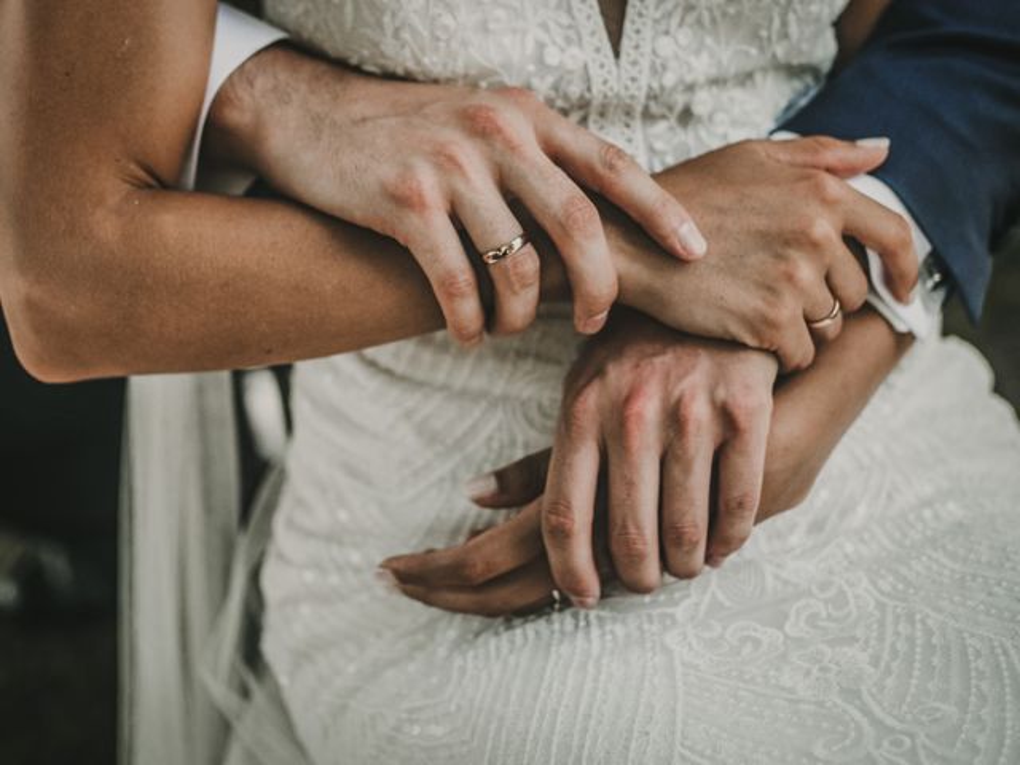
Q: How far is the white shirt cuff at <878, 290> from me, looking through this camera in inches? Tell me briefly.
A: Somewhere near 24.8 in.
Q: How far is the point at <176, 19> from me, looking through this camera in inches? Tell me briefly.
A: Somewhere near 23.1 in.
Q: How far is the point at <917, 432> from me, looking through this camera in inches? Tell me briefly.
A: Somewhere near 27.6 in.
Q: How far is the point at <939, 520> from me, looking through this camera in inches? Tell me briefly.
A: Somewhere near 25.9 in.
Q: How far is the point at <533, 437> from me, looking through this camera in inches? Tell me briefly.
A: Somewhere near 26.1 in.
